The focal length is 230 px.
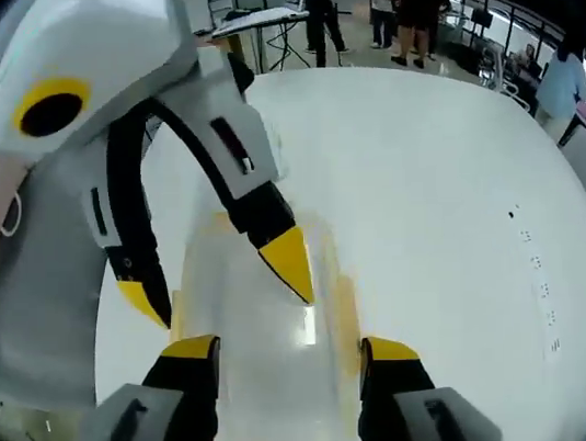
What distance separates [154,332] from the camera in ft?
0.623

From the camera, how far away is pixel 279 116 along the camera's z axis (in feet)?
1.210

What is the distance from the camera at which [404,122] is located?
0.343 m

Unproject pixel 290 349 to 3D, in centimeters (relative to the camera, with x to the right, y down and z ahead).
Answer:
(-0.1, 11.2, 17.9)

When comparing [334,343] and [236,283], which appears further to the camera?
[236,283]

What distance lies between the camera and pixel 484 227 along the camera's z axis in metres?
0.221

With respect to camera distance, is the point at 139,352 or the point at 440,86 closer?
the point at 139,352

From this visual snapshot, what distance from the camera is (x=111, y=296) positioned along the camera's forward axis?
21.4 cm

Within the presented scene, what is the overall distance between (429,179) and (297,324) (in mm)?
245

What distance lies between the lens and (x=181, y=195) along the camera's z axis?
291 mm

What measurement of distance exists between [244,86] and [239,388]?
221 millimetres

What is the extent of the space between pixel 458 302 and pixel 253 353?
207 mm

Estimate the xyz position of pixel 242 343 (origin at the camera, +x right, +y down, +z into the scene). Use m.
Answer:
(-0.045, 0.111, 0.184)

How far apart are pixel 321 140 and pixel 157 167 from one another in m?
0.273

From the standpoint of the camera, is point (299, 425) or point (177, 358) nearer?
point (177, 358)

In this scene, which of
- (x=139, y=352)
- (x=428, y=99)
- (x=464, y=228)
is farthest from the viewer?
(x=428, y=99)

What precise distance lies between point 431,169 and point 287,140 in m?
0.213

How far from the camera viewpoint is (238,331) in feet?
0.625

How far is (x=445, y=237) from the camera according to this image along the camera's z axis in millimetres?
221

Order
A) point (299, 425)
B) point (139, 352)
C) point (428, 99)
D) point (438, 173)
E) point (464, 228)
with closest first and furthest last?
point (299, 425) → point (139, 352) → point (464, 228) → point (438, 173) → point (428, 99)

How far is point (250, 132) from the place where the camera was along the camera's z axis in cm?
8.9

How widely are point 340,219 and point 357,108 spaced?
248 millimetres

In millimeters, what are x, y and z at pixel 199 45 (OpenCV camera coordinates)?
(-38, -72, 69)
